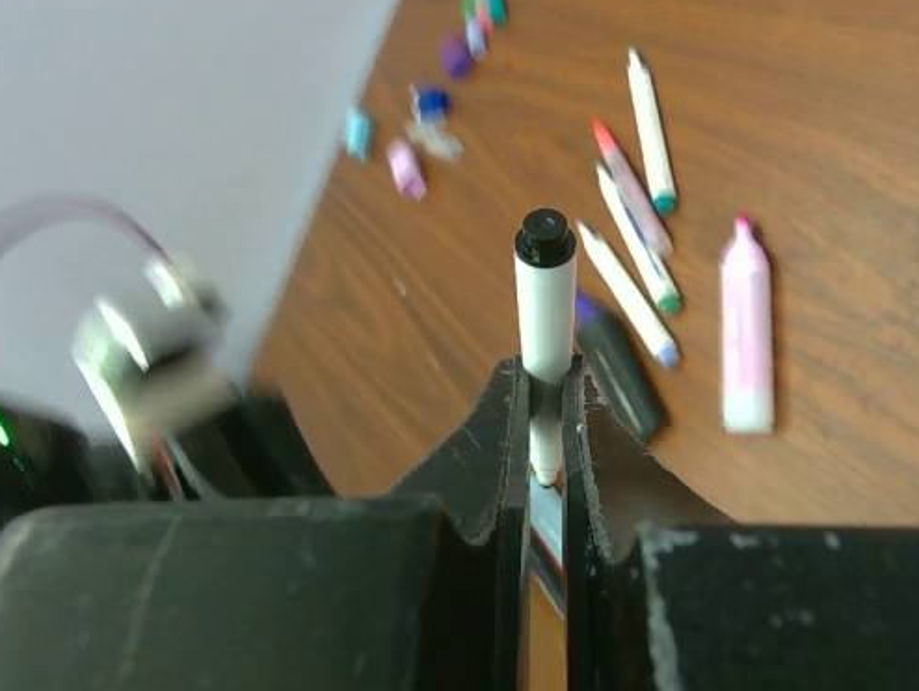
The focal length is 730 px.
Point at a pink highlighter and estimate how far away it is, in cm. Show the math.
Pixel: (748, 360)
Edges: (745, 216), (748, 432)
Size in pixels = sqrt((748 - 745)**2 + (432 - 216)**2) = 216 px
Physical size ~ 10.2 cm
Distance = focal length * physical size / size in pixels = 730 * 10.2 / 216 = 34.5 cm
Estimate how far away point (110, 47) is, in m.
0.63
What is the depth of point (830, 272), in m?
0.32
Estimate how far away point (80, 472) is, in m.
0.35
